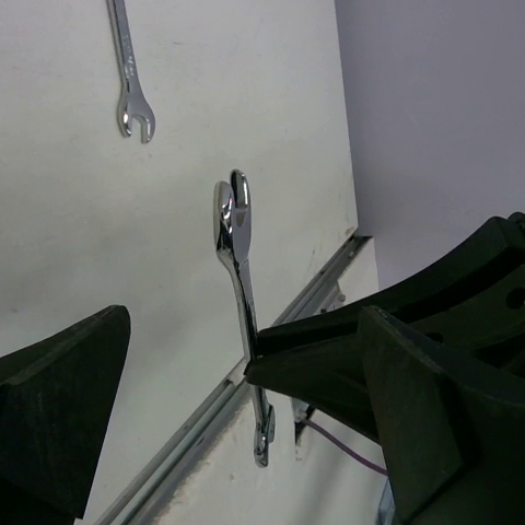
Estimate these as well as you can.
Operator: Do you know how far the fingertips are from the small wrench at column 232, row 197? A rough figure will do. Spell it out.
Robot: Four centimetres
